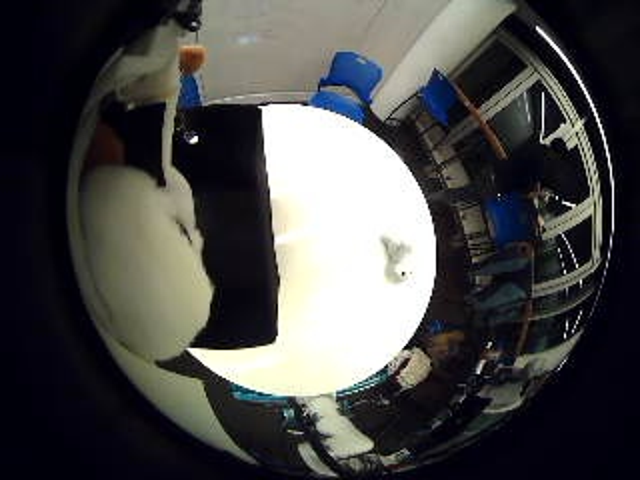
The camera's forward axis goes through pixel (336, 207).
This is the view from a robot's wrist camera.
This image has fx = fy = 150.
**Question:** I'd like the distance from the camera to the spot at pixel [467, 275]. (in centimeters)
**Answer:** 159.4 cm

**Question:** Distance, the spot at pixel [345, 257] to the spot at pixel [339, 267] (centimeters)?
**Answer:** 3.5 cm

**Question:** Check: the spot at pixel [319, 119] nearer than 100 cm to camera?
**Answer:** yes

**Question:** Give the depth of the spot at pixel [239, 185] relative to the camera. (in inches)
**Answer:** 13.9 in

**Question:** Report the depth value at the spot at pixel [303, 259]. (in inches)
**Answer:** 15.3 in

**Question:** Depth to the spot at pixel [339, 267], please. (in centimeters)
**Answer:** 41.5 cm

